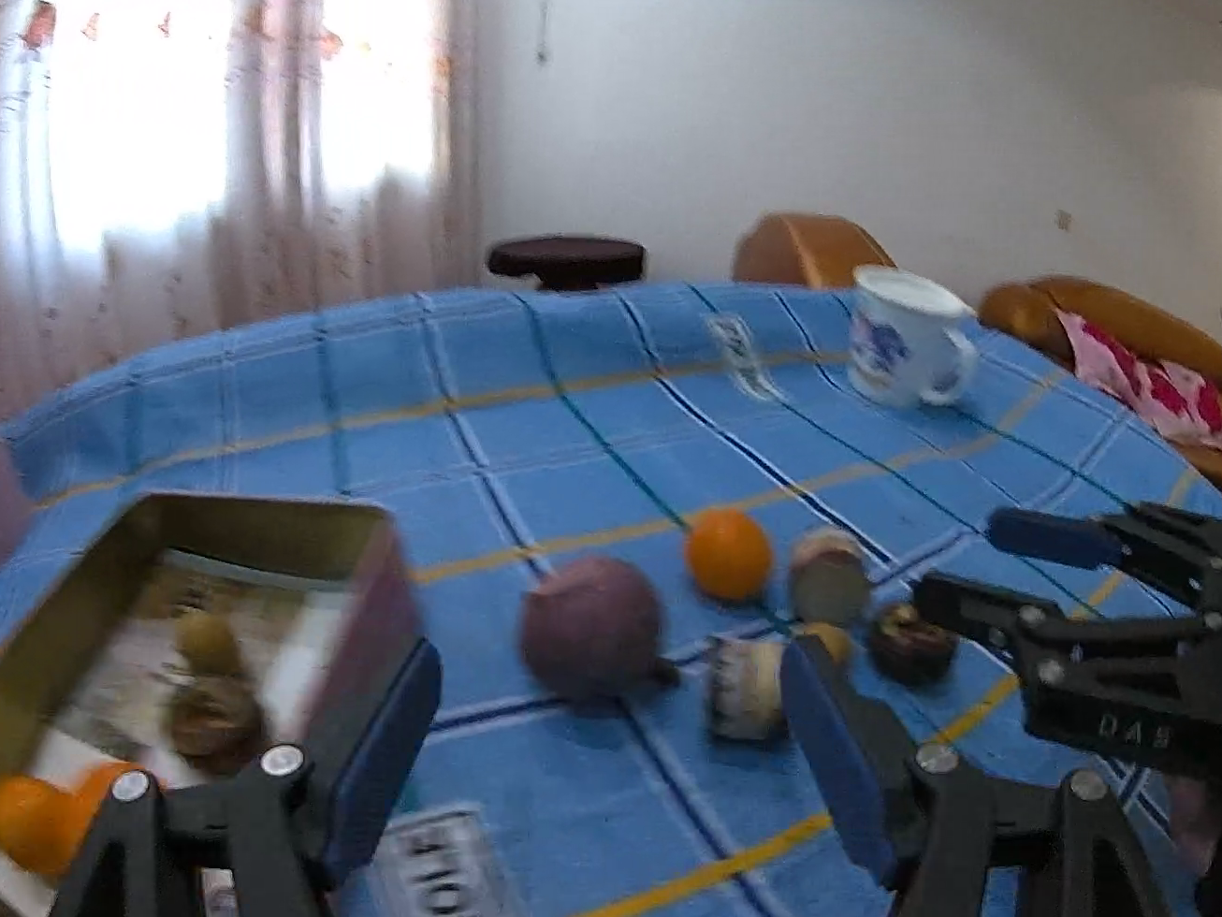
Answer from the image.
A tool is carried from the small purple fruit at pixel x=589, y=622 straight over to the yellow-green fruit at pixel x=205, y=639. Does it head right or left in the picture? left
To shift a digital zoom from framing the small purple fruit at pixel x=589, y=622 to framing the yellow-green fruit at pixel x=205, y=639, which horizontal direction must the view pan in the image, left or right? left
